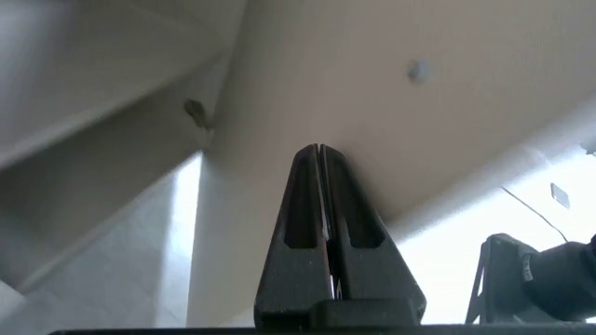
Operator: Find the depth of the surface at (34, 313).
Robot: 0.523 metres
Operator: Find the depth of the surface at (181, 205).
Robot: 0.745 metres
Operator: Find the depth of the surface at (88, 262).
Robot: 0.596 metres
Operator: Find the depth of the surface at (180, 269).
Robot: 0.678 metres
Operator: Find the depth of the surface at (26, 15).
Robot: 0.362 metres
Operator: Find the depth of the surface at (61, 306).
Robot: 0.544 metres
